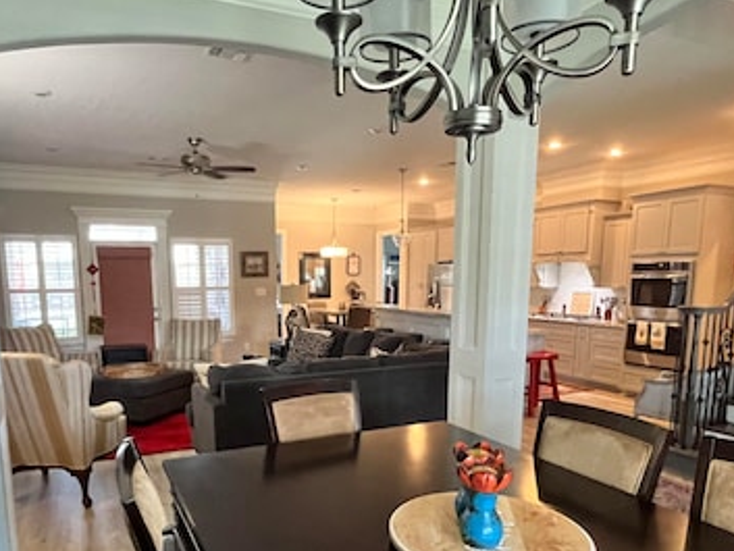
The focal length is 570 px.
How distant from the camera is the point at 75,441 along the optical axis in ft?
10.8

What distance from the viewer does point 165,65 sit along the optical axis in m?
3.84

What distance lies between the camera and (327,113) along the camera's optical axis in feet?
16.5

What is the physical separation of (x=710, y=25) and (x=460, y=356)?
221cm

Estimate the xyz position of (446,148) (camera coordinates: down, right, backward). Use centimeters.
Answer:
(-125, 77, -623)

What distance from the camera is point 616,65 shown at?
3850 mm

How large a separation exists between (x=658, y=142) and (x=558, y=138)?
1164 millimetres

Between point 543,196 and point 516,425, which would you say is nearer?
point 516,425

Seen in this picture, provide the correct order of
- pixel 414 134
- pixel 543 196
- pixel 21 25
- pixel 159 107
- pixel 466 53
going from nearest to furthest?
pixel 21 25
pixel 466 53
pixel 159 107
pixel 414 134
pixel 543 196

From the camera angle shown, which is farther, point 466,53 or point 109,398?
point 109,398

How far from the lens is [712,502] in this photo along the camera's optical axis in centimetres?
149

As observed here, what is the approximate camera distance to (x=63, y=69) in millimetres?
3833

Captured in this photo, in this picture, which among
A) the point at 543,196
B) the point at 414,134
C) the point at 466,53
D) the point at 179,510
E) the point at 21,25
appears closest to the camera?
the point at 179,510

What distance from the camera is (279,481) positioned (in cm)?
168

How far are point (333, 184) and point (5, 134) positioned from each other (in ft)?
14.4

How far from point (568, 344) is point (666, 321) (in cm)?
129

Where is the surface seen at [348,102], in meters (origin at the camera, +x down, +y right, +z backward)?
(-1.34, -0.19, -4.80)

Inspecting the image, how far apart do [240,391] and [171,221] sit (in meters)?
4.90

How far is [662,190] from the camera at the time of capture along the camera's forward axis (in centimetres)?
720

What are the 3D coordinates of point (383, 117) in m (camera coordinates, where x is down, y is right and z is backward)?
(-1.34, 0.11, -5.29)

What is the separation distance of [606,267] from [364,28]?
21.4ft

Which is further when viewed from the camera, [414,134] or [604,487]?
[414,134]

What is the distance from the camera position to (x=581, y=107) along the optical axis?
4.94 m
